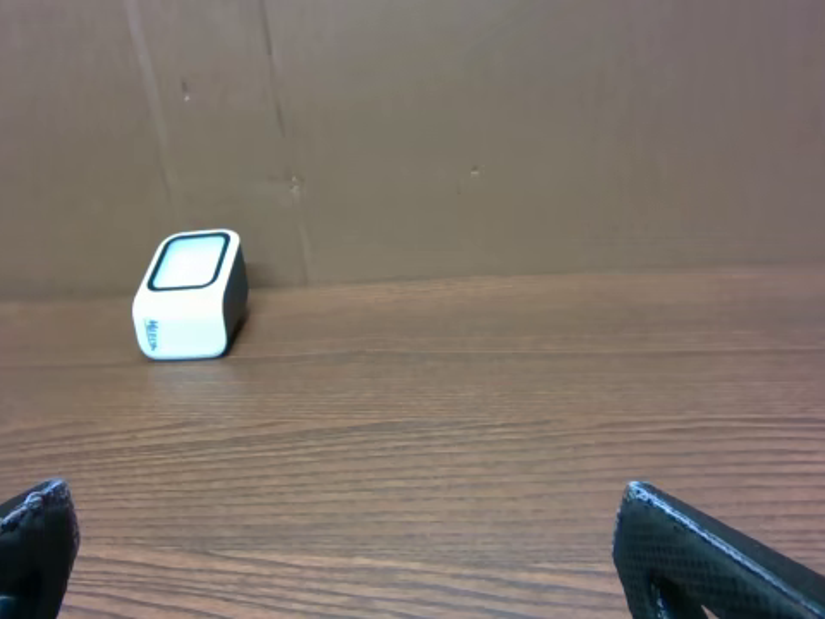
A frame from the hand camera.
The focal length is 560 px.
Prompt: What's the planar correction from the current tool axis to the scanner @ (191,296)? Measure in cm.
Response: left: 14.1 cm, down: 13.3 cm

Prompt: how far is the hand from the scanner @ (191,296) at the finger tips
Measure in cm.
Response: 44.2 cm

